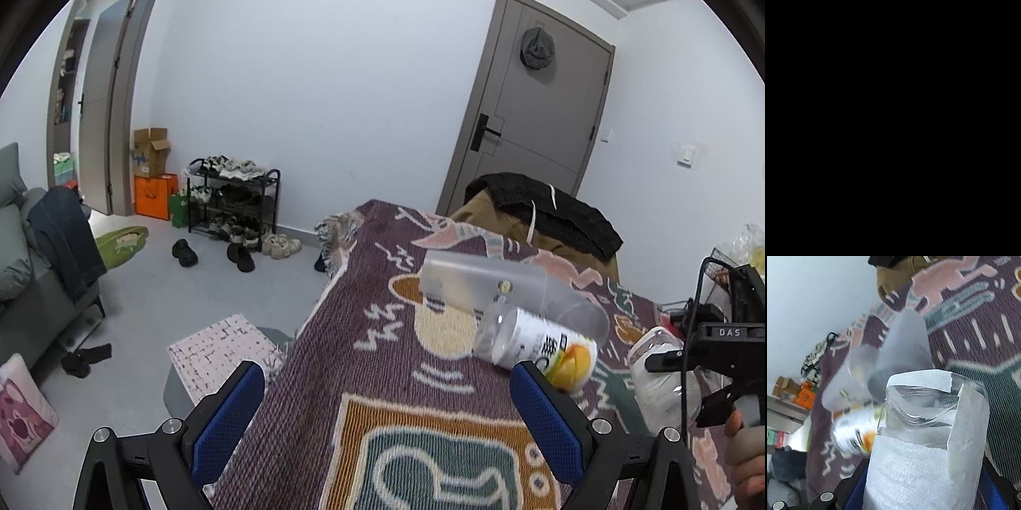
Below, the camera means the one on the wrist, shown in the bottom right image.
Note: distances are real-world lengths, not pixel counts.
Between point [842, 360] and point [905, 462], the distance is 44.4 centimeters.
Between point [794, 487] and point [778, 434], the distance is 241.7 centimeters.
Between point [794, 487] and point [964, 439], the greater distance from the camera belongs to point [794, 487].
From where the picture was taken, point [778, 434] is about 304.5 centimeters away.
The straight-line distance between point [964, 439] and point [773, 410] is 308.9 centimeters.
The distance from the camera to point [842, 360] is 48.8 centimeters.
Point [795, 477] appears at a camera distance of 122.4 centimeters.
